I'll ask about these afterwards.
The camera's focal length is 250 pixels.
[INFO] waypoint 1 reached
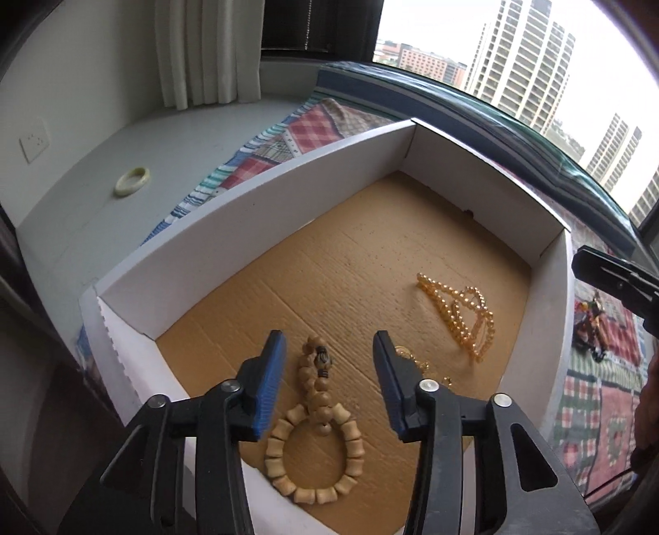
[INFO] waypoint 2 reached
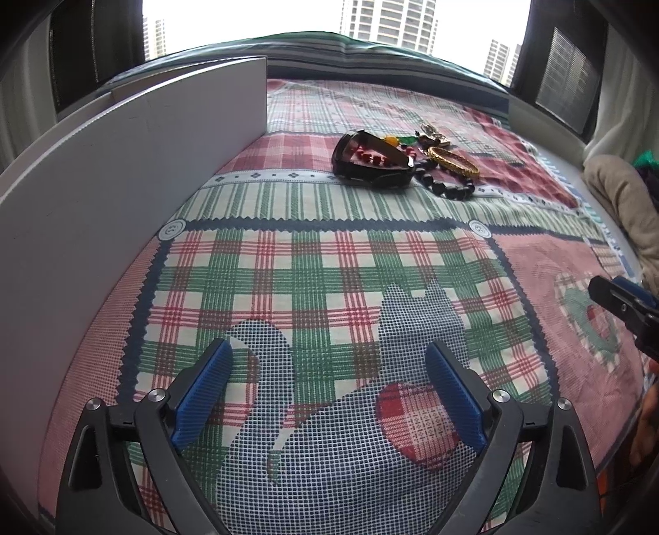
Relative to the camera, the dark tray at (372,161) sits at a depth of 0.232 m.
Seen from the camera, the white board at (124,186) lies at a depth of 0.112 m.
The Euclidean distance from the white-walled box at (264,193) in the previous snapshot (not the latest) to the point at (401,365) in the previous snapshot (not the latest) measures 0.182 m.
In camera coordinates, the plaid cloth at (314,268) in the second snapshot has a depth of 0.148 m.
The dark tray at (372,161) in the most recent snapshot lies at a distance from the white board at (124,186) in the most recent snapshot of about 0.216 m.
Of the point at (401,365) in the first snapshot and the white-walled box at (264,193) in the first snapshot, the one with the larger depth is the white-walled box at (264,193) in the first snapshot.
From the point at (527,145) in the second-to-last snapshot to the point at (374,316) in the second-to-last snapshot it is 0.627 m.
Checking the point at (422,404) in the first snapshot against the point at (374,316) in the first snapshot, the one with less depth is the point at (422,404) in the first snapshot.
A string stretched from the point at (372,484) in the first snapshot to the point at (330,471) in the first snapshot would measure 0.038 m.
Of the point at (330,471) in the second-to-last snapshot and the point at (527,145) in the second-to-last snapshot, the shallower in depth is the point at (330,471) in the second-to-last snapshot.
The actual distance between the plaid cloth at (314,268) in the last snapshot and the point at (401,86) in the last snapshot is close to 0.596 m.
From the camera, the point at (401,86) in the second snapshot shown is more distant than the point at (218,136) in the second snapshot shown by 0.293 m.
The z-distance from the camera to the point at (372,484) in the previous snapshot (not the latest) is 0.155 m.
